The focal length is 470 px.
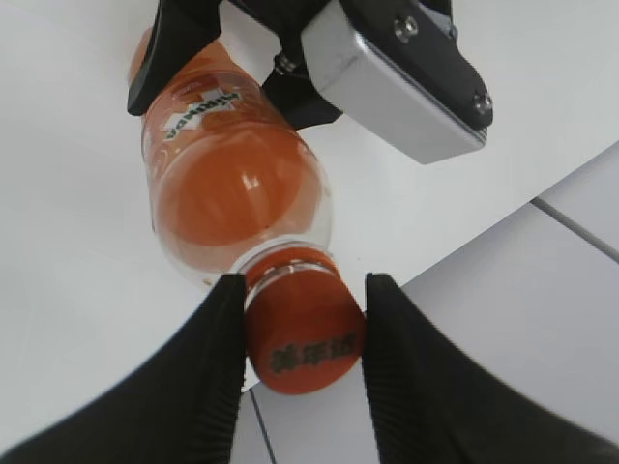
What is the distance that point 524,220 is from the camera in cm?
52.7

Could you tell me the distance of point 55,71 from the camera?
0.273 m

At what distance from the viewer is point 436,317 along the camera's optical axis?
0.530 meters

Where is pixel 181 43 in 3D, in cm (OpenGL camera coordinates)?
(-5.2, 6.7, -18.9)

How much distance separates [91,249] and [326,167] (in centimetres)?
18.2

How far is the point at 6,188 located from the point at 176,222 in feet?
0.690

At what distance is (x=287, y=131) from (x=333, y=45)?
39mm

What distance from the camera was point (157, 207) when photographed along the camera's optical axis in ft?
0.501

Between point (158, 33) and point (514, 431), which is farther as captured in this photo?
point (158, 33)

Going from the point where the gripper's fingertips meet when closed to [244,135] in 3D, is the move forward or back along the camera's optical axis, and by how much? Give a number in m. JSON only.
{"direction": "forward", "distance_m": 0.030}

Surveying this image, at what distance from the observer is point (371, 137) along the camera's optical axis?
377 mm

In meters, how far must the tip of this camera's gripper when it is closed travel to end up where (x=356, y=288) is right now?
0.347

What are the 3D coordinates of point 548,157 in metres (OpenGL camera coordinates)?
(0.231, 0.056, -0.467)

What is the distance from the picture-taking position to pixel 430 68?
14.1cm

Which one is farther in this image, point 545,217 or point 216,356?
point 545,217

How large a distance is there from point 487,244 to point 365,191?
20.9 cm

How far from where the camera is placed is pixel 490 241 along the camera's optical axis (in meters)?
0.536

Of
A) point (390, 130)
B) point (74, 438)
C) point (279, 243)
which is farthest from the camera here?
point (390, 130)

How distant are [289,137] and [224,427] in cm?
9.6

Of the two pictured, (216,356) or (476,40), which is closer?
(216,356)

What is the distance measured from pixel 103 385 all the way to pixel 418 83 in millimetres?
379

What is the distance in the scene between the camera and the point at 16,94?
0.889 feet

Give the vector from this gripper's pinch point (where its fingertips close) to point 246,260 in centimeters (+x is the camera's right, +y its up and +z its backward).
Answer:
(-1.7, 1.3, -0.8)

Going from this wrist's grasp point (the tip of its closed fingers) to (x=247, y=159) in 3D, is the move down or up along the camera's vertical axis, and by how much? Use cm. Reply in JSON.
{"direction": "up", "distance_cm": 4.2}

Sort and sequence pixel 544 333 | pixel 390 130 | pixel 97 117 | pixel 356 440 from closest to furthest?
1. pixel 390 130
2. pixel 97 117
3. pixel 544 333
4. pixel 356 440

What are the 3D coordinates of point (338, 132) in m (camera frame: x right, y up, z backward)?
(0.020, 0.062, -0.363)

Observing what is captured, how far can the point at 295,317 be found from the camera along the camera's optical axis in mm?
104
